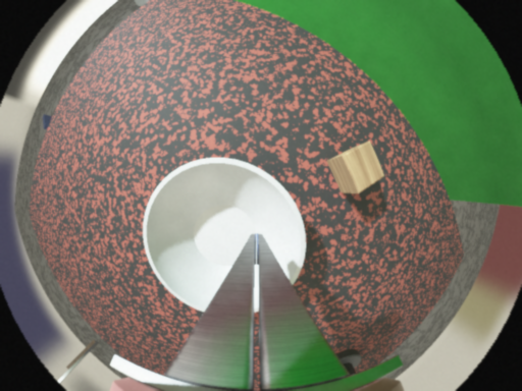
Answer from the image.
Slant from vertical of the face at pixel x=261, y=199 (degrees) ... 48
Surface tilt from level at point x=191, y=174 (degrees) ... 54
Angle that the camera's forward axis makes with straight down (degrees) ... 3
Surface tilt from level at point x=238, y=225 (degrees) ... 0
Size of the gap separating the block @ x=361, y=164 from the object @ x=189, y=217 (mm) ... 63
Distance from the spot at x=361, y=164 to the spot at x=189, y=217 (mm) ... 188
